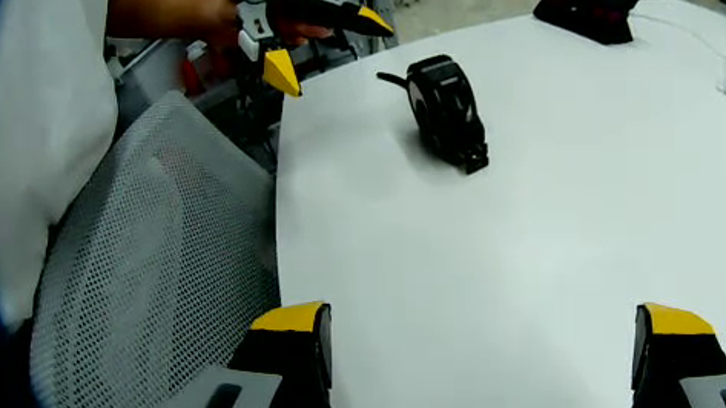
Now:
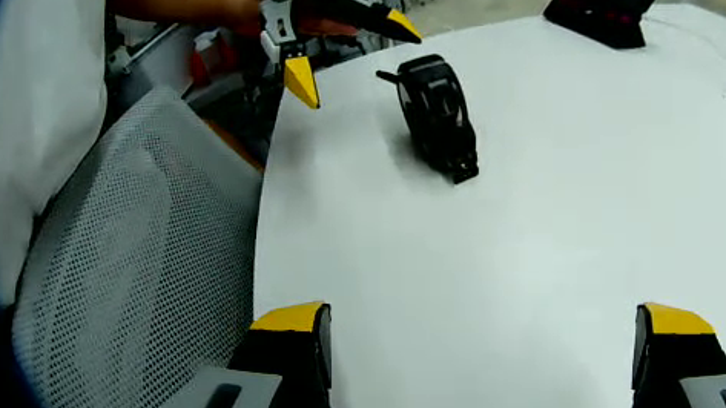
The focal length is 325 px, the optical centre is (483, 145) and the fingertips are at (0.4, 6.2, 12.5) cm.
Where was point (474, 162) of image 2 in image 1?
[484, 153]
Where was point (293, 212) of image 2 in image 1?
[311, 210]
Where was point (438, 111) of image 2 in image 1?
[449, 106]
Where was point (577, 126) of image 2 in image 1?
[576, 118]
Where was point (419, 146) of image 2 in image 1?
[430, 140]
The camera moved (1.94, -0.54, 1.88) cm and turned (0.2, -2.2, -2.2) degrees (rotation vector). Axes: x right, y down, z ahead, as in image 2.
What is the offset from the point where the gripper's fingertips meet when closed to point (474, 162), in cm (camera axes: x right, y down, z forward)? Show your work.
In image 1: (484, 153)
Lens distortion: small
With the camera's turn undone = (484, 153) rotated by (-0.2, 2.2, 2.2) degrees = (496, 154)
Shift in x = 496 - 474 = 22 px
Pixels from centre = 496 - 483 = 13 px
Depth = (focal length × move right - pixels from centre × move ahead) / shift = (325 × 1.94 - 13 × 1.88) / 22 = (630.5 - 24.44) / 22 = 606.06 / 22 = 27.5 cm
Right of the camera = (x - centre x) × depth / focal length = (474 - 483) × 27.5 / 325 = -0.8 cm
Down from the camera = (y - centre y) × depth / focal length = (162 - 145) × 27.5 / 325 = 1.4 cm
Offset = (right, down, depth) - fingertips = (-0.8, 1.4, 27.5) - (0.4, 6.2, 12.5) = (-1.2, -4.8, 15.0) cm
Between the fingers? no
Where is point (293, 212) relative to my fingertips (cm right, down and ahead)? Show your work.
In image 1: (311, 210)
Lens distortion: too large to triangulate
Depth ≈ 25.2 cm
Right of the camera ≈ -17.0 cm
Down from the camera ≈ 6.0 cm
Offset = (right, down, depth) - fingertips = (-17.0, 6.0, 25.2) - (0.4, 6.2, 12.5) = (-17.4, -0.2, 12.7) cm
Between the fingers? no
